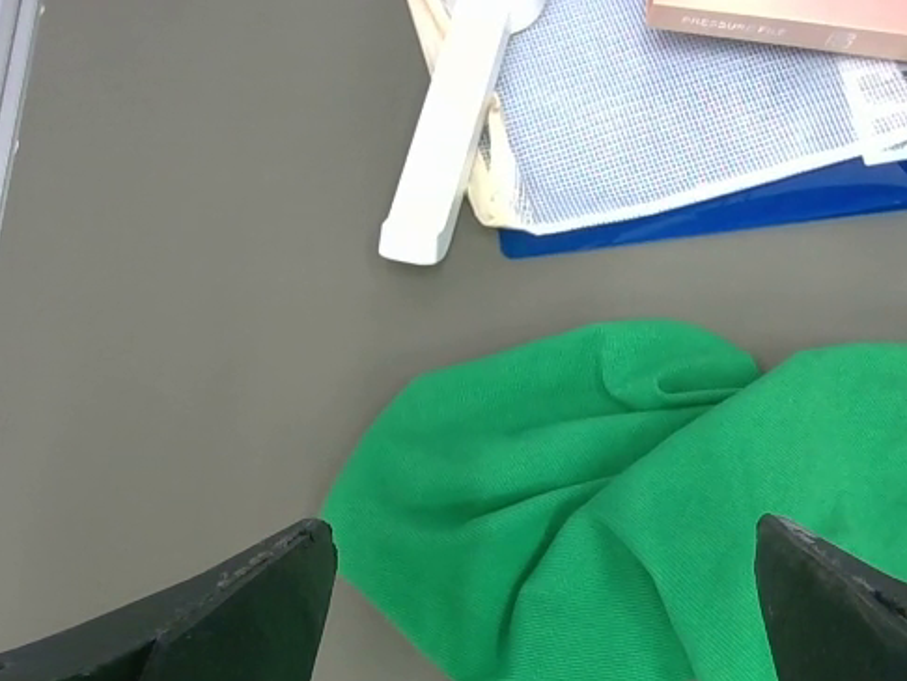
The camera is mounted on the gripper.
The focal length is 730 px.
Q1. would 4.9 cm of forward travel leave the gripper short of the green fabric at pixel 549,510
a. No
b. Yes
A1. b

